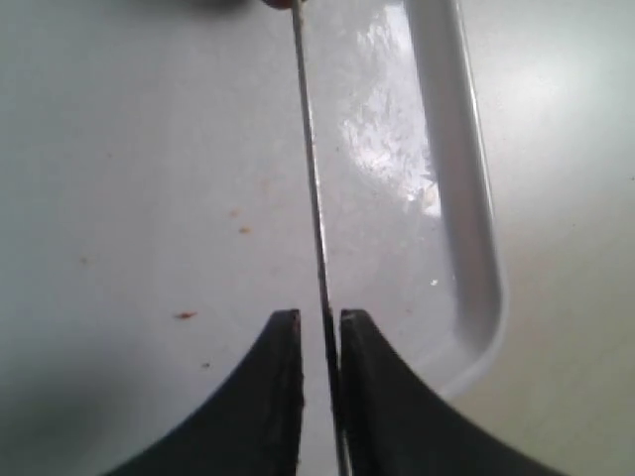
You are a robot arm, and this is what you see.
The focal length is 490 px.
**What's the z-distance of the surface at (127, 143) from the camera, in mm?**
122 mm

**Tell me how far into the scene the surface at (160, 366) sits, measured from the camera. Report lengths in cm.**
12.8 cm

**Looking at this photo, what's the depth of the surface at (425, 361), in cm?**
18.7 cm

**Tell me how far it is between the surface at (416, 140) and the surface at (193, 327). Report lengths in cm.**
10.3 cm

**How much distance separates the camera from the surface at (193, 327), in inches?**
5.3 in

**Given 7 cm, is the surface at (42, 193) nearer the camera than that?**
no

